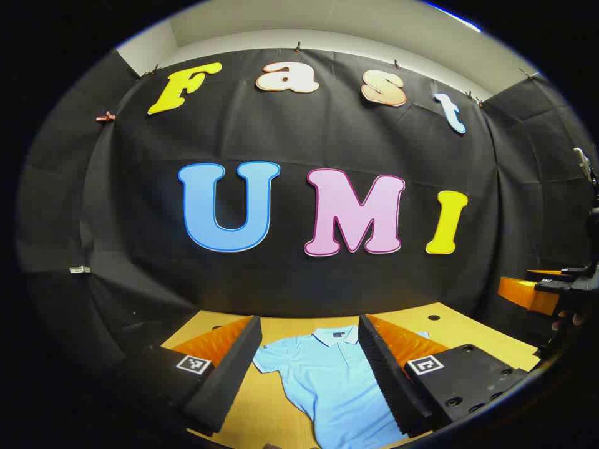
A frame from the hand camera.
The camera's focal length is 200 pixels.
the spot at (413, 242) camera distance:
65 cm
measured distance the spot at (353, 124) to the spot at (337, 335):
83 cm
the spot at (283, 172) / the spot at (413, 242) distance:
54 cm
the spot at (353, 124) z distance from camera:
62 cm
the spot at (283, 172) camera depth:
61 cm
